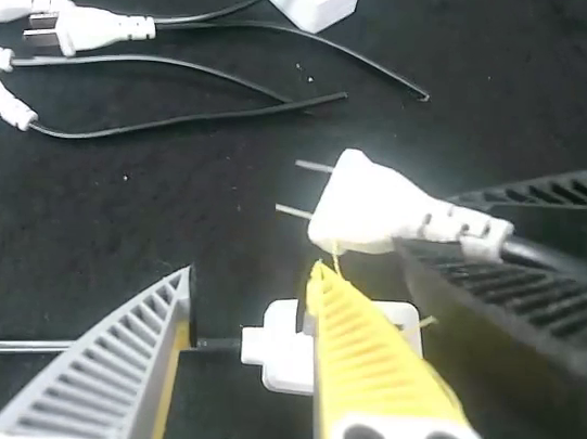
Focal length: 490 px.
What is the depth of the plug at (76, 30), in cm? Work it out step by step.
Physical span ≈ 4.9 cm
Opposite edges: (26, 41), (142, 16)
Span in the image = √((142 − 26)² + (41 − 16)²) = 119 px
Distance from the camera = focal length × physical span ÷ span in the image = 490 × 4.9 ÷ 119 = 20.2 cm
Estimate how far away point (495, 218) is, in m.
0.101
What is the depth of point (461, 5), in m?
0.244
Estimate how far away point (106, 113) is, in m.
0.205
